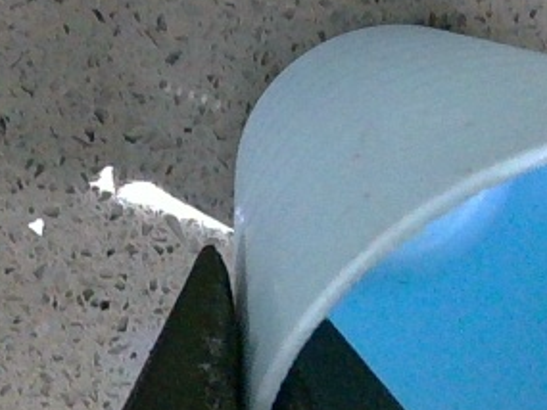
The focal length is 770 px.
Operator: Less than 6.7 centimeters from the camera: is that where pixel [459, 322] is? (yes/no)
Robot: no
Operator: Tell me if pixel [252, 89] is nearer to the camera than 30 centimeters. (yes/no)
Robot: yes
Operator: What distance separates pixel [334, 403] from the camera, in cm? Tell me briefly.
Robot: Pixel [334, 403] appears at a camera distance of 7.5 centimeters.
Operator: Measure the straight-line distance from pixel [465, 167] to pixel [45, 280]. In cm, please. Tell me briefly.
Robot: The distance of pixel [465, 167] from pixel [45, 280] is about 10.2 centimeters.
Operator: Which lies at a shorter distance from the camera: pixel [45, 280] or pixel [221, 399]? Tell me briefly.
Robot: Of pixel [45, 280] and pixel [221, 399], the one in front from the camera's view is pixel [221, 399].
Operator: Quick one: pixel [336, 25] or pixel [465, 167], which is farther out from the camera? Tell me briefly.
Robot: Between pixel [465, 167] and pixel [336, 25], the greater distance from the camera belongs to pixel [336, 25].
